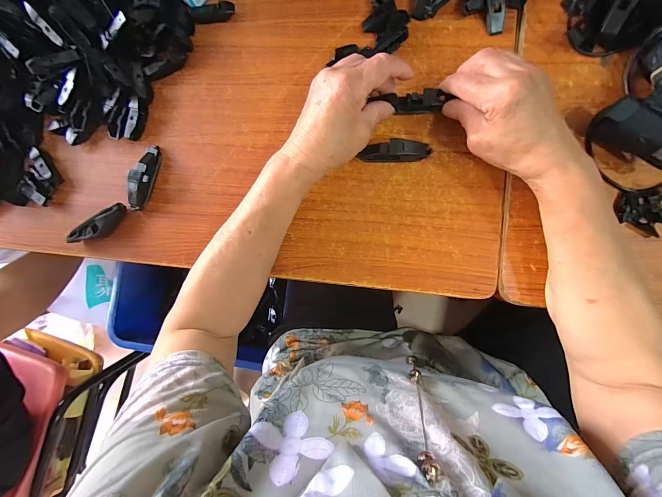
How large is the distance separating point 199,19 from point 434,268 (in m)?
0.41

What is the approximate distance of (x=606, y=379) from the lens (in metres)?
0.26

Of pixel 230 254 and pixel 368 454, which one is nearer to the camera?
pixel 368 454

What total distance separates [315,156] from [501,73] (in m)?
0.18

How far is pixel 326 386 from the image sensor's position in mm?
269

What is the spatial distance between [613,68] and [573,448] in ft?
1.22

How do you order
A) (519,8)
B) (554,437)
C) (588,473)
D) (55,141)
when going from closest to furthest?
(588,473), (554,437), (519,8), (55,141)

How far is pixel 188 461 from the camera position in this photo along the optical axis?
7.23 inches

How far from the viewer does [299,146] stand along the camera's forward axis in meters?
0.29

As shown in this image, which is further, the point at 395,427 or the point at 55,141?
the point at 55,141

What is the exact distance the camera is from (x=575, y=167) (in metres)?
0.26

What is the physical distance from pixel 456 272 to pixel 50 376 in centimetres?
77.4

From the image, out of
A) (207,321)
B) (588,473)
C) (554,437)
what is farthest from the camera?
(207,321)

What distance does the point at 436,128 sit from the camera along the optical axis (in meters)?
0.34

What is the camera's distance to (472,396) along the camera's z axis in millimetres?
265

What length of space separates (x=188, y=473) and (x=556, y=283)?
1.088 feet

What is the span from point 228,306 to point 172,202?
160 mm

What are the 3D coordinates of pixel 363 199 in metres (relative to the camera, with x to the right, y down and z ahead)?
(0.037, -0.056, 0.346)

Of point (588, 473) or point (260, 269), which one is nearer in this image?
point (588, 473)

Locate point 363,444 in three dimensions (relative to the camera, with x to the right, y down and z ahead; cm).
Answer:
(2.3, 13.8, 21.5)

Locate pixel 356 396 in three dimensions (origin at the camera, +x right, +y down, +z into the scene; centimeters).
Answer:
(2.1, 12.5, 25.8)

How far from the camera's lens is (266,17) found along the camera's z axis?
372 mm

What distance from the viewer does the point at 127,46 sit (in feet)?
1.20
